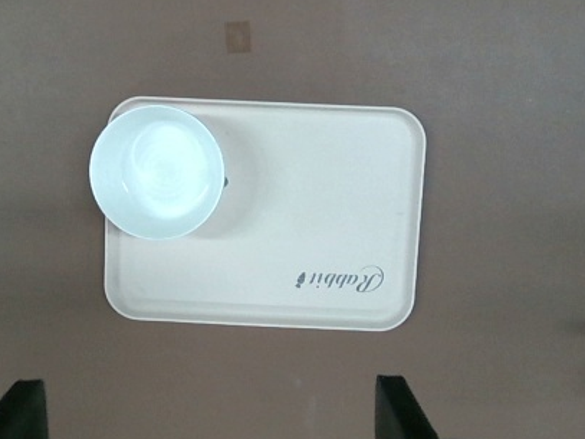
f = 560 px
In the tool frame, the up-or-down offset from the tool line to the white bowl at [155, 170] is 3.6 centimeters up.
Distance from the claw tips to the tray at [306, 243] is estimated at 39.2 centimeters.
To be level with the white bowl, the gripper must still advance 37.1 centimeters.
For alignment with the white bowl, the direction of travel is left.
